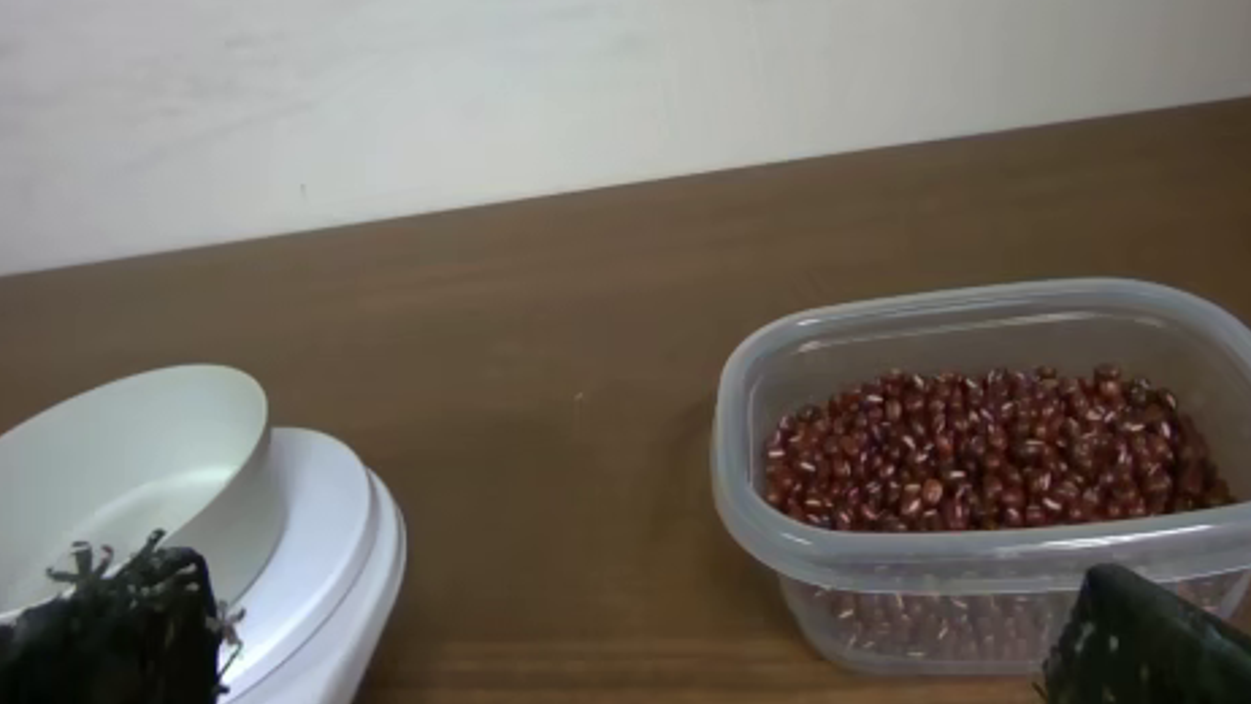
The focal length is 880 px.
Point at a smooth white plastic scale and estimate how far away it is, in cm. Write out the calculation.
Position in the image: (318, 602)
Edges: (244, 594), (384, 626)
Apparent span = sqrt((384 - 244)^2 + (626 - 594)^2) = 144 px
Real span: about 4.6 cm
Distance = focal length * real span / apparent span = 880 * 4.6 / 144 = 28.1 cm
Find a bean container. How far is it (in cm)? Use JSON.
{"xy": [913, 602], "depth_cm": 23.0}
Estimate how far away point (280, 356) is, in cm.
50.8
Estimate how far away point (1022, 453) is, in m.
0.263
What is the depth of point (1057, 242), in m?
0.461
